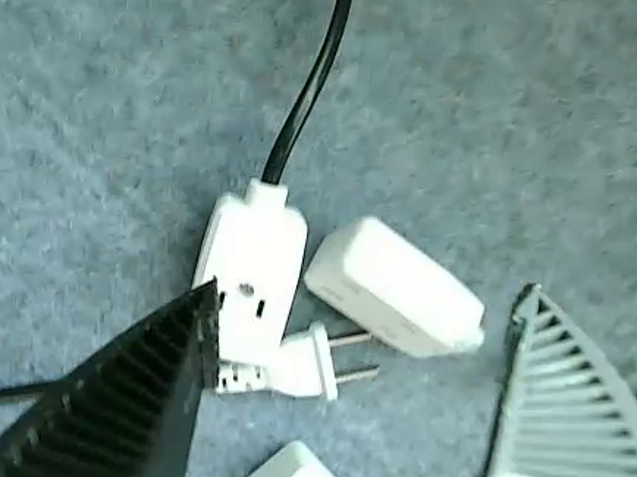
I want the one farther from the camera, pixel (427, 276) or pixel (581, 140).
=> Given pixel (427, 276) and pixel (581, 140), the farther one from the lens is pixel (581, 140).
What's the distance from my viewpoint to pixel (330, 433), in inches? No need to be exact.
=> Measured from the camera, pixel (330, 433) is 9 inches away.
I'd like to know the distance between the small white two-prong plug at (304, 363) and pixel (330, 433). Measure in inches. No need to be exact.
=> A string stretched from the small white two-prong plug at (304, 363) to pixel (330, 433) would measure 1 inch.
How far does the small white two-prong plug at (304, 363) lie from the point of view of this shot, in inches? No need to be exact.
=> In this image, the depth of the small white two-prong plug at (304, 363) is roughly 8 inches.
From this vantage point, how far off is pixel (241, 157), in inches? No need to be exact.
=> The camera depth at pixel (241, 157) is 8 inches.
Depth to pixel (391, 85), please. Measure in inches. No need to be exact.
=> The distance between the lens and pixel (391, 85) is 9 inches.
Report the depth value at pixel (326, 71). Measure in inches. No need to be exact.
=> From the viewpoint of this photo, pixel (326, 71) is 8 inches away.
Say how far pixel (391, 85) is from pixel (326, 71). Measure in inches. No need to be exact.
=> A straight line from pixel (391, 85) to pixel (326, 71) would be 1 inch long.
